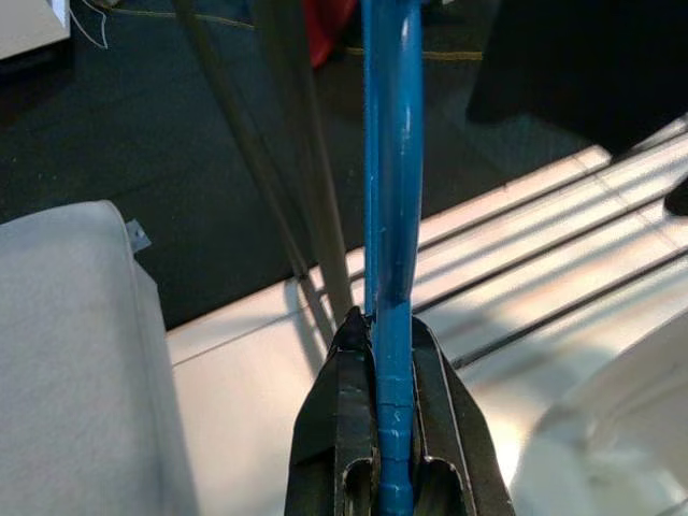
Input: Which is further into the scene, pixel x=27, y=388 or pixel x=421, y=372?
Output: Pixel x=27, y=388.
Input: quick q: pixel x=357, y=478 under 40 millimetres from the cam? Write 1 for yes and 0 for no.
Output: 0
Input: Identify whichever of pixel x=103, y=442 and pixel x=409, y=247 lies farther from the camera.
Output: Pixel x=103, y=442.
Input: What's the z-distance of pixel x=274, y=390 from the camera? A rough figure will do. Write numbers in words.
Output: Seven hundred ten millimetres.
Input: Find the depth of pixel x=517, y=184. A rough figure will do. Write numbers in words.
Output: Eight hundred fifty-seven millimetres.
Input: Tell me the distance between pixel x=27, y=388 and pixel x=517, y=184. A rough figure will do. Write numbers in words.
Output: Eight hundred twenty-five millimetres.
